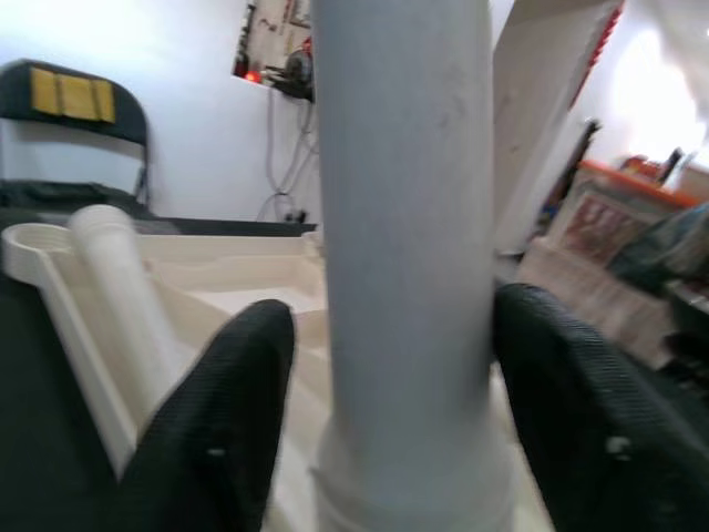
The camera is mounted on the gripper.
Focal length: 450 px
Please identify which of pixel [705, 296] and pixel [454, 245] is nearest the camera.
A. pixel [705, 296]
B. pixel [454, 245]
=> B.
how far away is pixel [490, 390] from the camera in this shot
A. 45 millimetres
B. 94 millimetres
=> B.
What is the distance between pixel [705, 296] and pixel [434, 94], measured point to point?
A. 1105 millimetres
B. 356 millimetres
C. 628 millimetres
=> A.
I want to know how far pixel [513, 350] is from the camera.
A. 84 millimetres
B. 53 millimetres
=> A.
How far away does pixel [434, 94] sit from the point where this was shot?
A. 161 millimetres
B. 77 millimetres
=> B.
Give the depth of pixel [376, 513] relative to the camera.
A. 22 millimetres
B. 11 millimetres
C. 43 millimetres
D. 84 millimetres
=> D.
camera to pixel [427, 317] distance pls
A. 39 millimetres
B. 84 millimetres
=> B.
